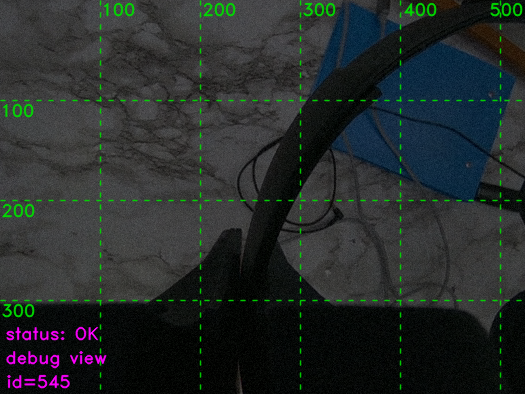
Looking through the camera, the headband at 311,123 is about 0.08 m away.
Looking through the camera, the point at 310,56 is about 0.40 m away.
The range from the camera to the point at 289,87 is 0.40 m.
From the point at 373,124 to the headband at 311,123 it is 0.35 m.
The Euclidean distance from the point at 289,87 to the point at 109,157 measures 0.20 m.
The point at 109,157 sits 0.36 m from the camera.
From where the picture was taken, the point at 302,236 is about 0.41 m away.
